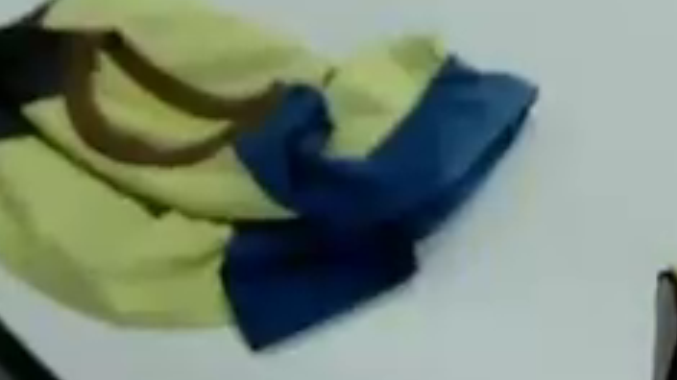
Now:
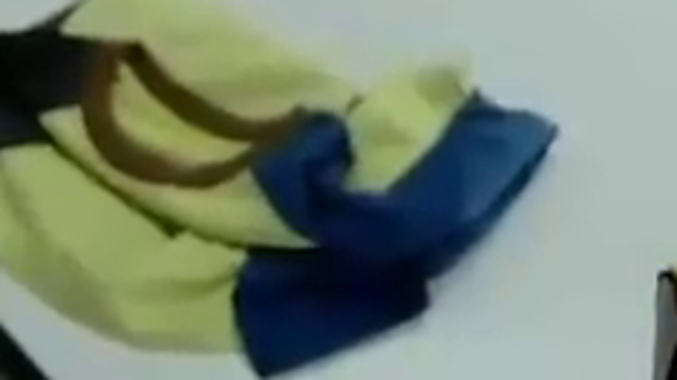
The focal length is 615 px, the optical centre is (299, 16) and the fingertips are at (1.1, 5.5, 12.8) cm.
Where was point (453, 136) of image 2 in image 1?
[430, 101]
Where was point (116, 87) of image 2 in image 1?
[96, 75]
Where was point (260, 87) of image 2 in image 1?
[237, 65]
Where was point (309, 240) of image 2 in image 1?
[292, 211]
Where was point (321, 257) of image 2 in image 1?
[304, 228]
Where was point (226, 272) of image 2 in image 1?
[212, 247]
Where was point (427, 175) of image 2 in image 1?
[405, 140]
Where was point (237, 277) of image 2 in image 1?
[224, 252]
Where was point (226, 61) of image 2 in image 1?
[202, 43]
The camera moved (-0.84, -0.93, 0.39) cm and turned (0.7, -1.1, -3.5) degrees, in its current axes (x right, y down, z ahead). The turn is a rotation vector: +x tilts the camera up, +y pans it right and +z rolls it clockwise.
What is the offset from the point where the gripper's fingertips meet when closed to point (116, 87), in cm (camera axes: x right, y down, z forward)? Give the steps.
Match in image 1: (96, 75)
Lens distortion: small
Without the rotation = (96, 75) rotated by (-0.7, 1.1, 3.5) degrees = (105, 70)
Parallax in y = 70 − 87 = -17 px
Pixels from centre = 70 − 16 = 54 px
Depth = (focal length × move down − pixels from centre × move ahead) ÷ parallax = (615 × (-0.93) − 54 × 0.39) ÷ (-17) = (-571.95 − 21.06) ÷ (-17) = -593.01 ÷ (-17) = 34.9 cm
Right of the camera ≈ -10.7 cm
Down from the camera ≈ 4.2 cm
From the fingertips = (right, down, depth) − fingertips = (-10.7, 4.2, 34.9) − (1.1, 5.5, 12.8) = (-11.8, -1.3, 22.1) cm
Between the fingers? no
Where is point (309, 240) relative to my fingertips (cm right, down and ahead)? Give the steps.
Match in image 1: (292, 211)
Lens distortion: too large to triangulate
Depth ≈ 25.4 cm
Right of the camera ≈ 0.4 cm
Down from the camera ≈ 9.7 cm
From the fingertips = (right, down, depth) − fingertips = (0.4, 9.7, 25.4) − (1.1, 5.5, 12.8) = (-0.7, 4.2, 12.6) cm
Between the fingers? no
